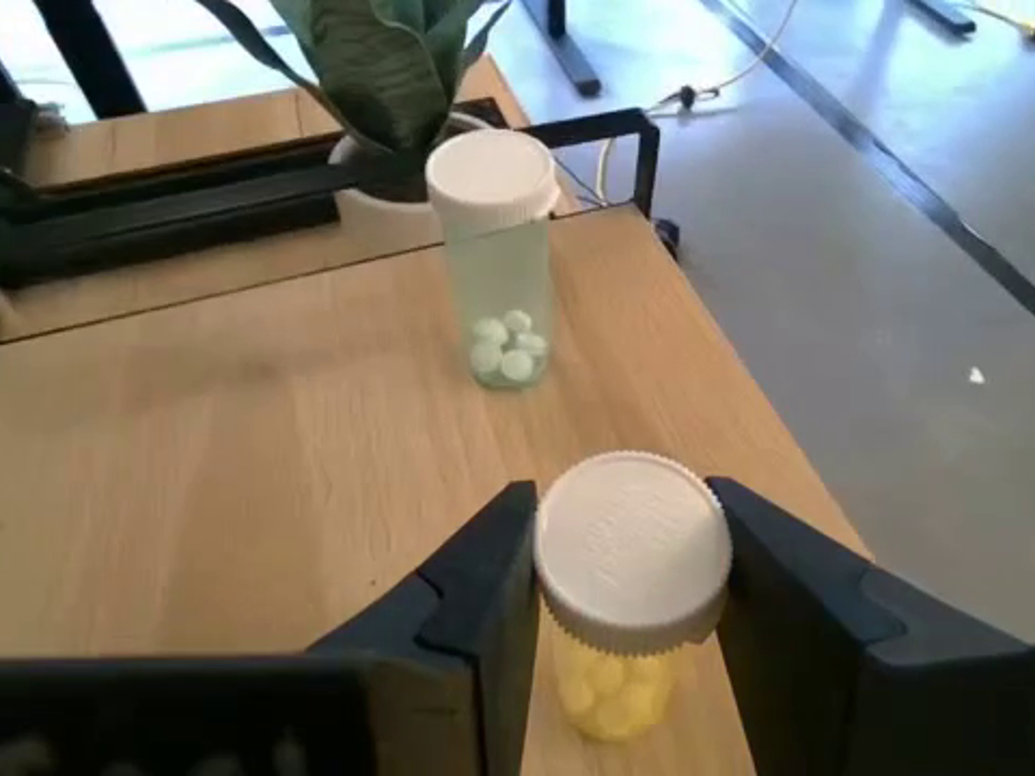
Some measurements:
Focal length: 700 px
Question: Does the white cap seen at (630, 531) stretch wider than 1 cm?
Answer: Yes

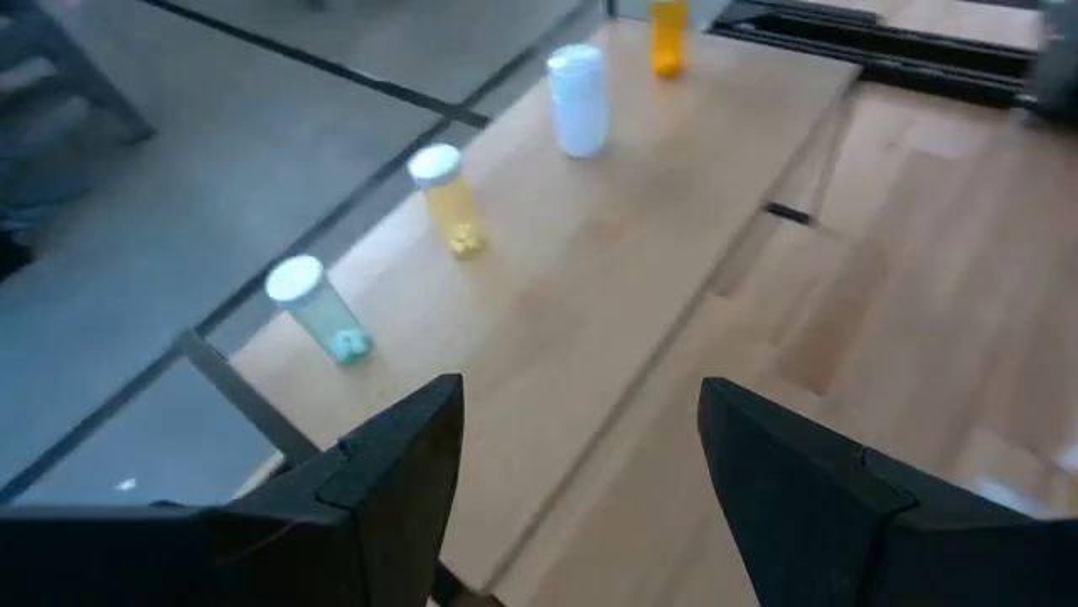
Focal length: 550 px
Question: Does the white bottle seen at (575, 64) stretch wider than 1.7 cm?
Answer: Yes

